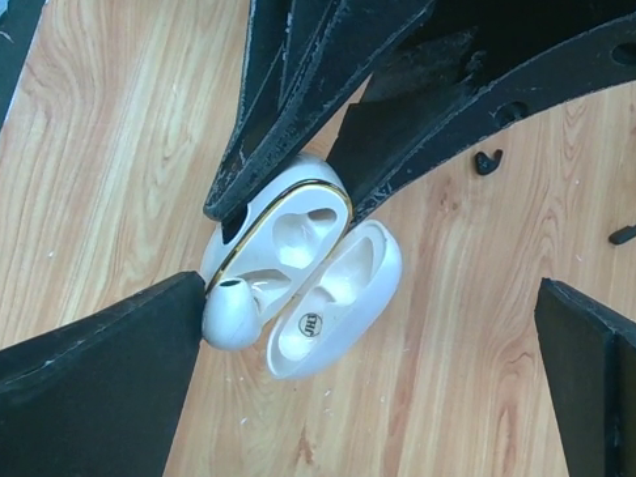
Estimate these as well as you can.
Tell me whether the white earbud @ x=232, y=328 is left or right of the end effector. left
Estimate the camera's range to the white charging case @ x=325, y=322. 152 millimetres
The gripper needs to line up with the white charging case @ x=325, y=322; what side-to-side move does that take? left by 12 millimetres
